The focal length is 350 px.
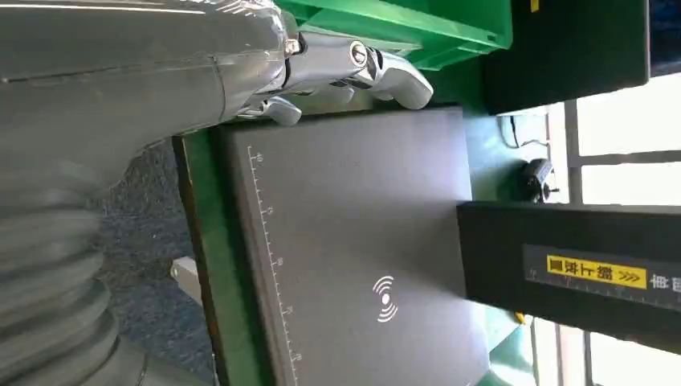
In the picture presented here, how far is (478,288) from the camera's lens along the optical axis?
1.692 feet

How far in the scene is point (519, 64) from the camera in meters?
0.57

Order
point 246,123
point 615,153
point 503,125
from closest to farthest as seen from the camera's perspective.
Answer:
1. point 246,123
2. point 503,125
3. point 615,153

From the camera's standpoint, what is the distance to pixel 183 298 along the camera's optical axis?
0.98 meters

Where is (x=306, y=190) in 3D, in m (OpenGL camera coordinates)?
(-0.040, 0.004, -0.349)

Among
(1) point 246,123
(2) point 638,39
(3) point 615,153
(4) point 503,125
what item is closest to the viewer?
(1) point 246,123

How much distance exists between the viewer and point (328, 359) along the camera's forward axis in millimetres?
360

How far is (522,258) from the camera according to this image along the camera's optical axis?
0.46 metres

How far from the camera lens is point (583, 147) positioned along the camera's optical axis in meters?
2.94

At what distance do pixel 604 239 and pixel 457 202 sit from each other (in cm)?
18.7

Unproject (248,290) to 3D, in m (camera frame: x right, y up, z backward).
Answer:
(-0.094, -0.093, -0.332)

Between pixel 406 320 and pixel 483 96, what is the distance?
16.90 inches

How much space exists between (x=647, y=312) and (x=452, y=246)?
0.23 metres

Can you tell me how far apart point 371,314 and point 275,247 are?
152 mm

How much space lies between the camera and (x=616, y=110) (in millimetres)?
2733

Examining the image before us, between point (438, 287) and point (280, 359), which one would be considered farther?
point (438, 287)

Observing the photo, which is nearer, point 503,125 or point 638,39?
point 638,39

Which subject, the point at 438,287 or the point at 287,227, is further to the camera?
the point at 438,287

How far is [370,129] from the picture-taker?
407 mm

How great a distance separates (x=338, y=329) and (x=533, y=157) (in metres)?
0.63

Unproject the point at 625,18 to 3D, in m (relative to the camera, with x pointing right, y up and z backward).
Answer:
(0.369, 0.232, -0.449)

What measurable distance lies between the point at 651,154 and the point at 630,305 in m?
3.04

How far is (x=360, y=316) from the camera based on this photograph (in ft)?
1.28
